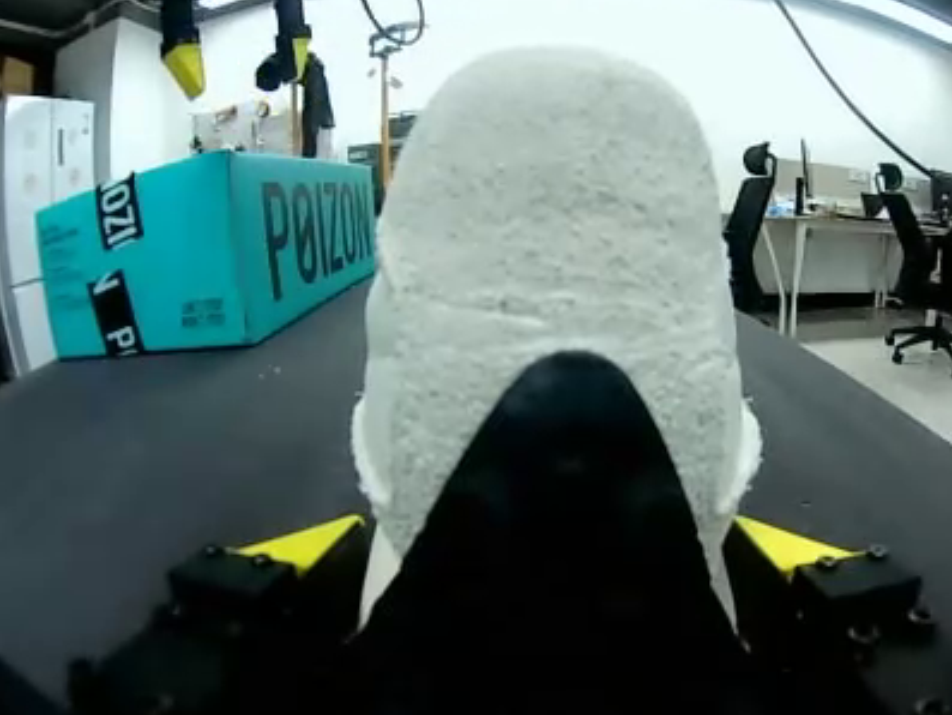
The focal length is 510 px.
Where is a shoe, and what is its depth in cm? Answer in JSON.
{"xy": [552, 269], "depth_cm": 6.9}
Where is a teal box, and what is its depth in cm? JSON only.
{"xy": [219, 248], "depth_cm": 33.0}
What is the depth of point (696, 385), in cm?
7.2
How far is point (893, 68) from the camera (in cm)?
269.3
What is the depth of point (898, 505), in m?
0.139
